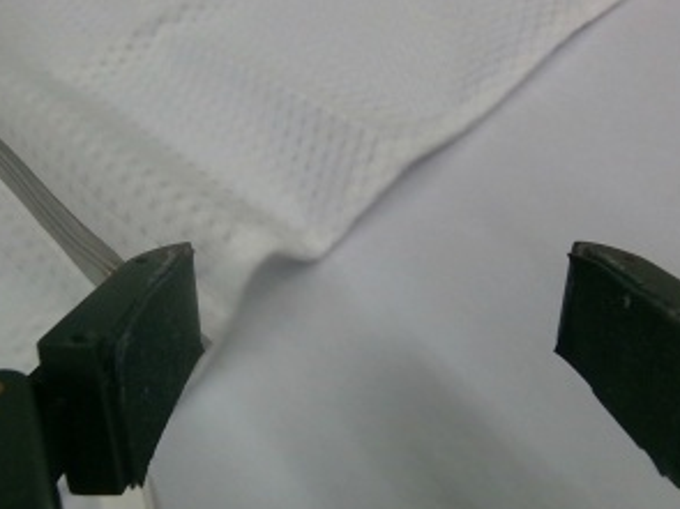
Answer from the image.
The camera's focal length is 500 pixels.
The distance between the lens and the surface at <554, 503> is 4.7 in.
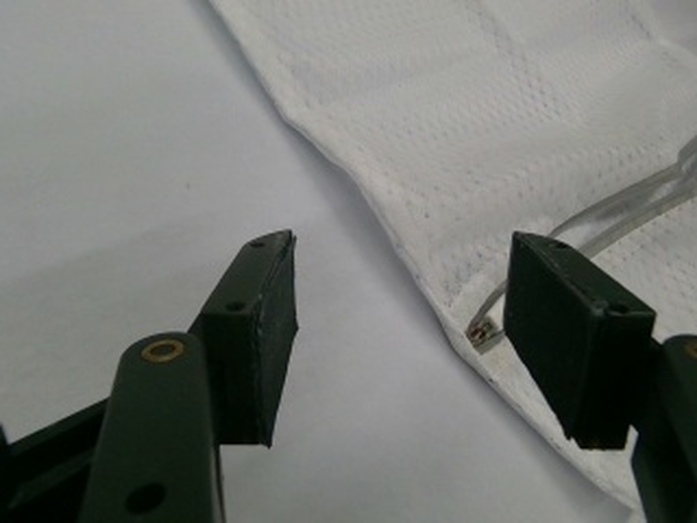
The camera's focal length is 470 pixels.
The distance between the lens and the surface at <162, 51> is 7.0 in.
